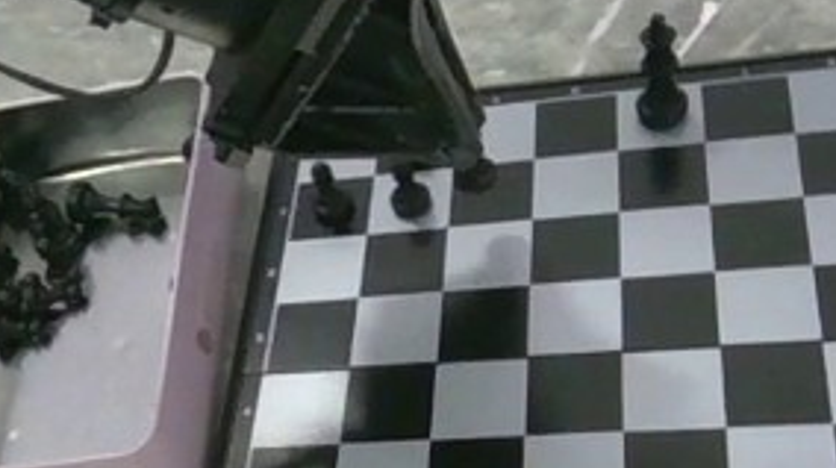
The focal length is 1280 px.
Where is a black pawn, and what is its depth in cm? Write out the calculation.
Position in the image: (657, 101)
Opposite edges: (662, 16), (662, 130)
Size in the image = 130 - 16 = 114 px
Physical size ≈ 4.4 cm
Distance = focal length × physical size / size in the image = 1280 × 4.4 / 114 = 49.4 cm
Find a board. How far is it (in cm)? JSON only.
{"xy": [728, 337], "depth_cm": 42.3}
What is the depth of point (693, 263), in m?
0.445
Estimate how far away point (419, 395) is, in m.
0.444
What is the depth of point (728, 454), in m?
0.398
